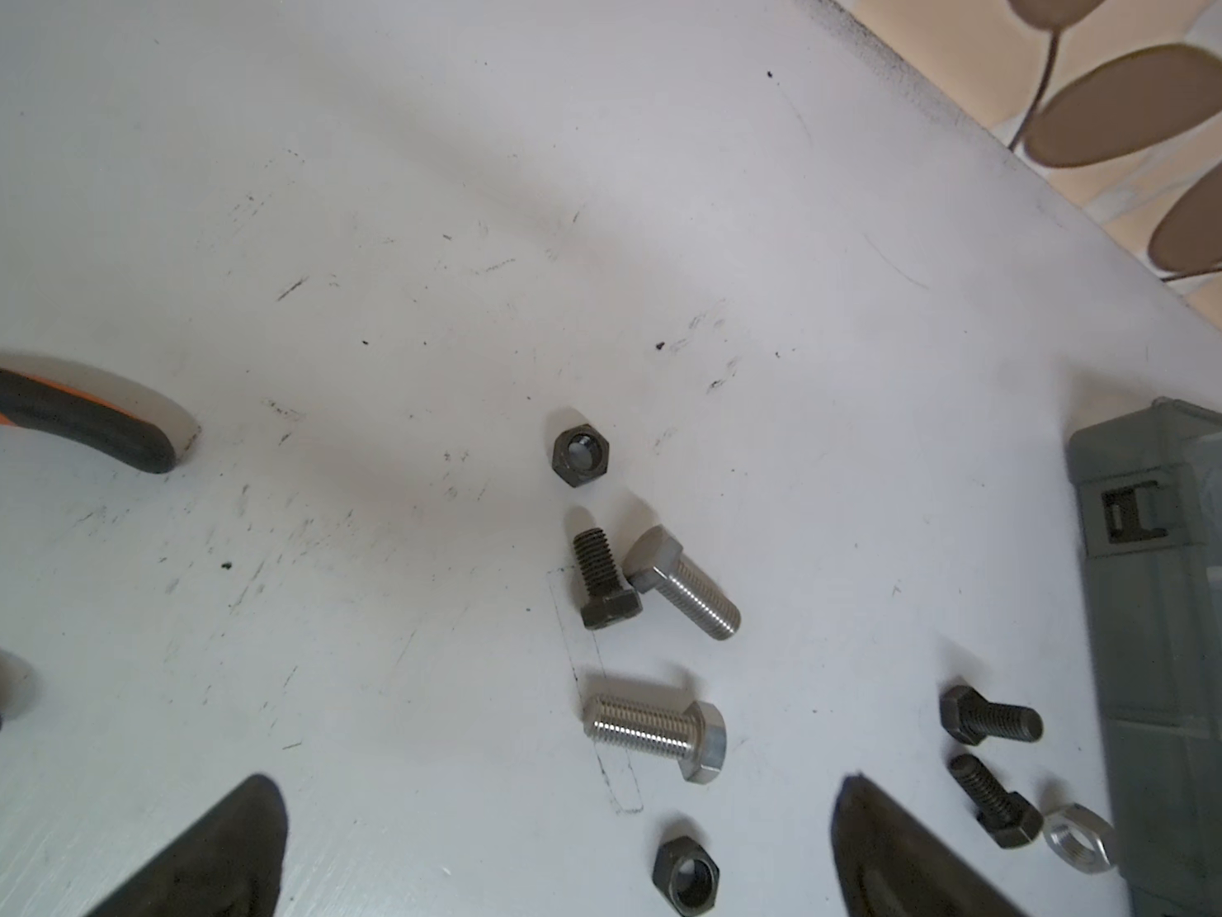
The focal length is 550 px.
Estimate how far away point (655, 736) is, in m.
0.201
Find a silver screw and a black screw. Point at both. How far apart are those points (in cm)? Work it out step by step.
Silver screw: pixel (686, 734), depth ≈ 20.4 cm
Black screw: pixel (615, 603), depth ≈ 20.1 cm
Gap across the image ≈ 5.3 cm
Depth gap = 20.4 - 20.1 = 0.3 cm
Distance = √(gap across the image² + depth gap²) = √(5.3² + 0.3²) = 5.3 cm
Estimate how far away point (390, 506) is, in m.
0.204
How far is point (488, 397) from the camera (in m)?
0.224
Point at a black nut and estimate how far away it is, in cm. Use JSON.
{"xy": [686, 872], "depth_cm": 20.4}
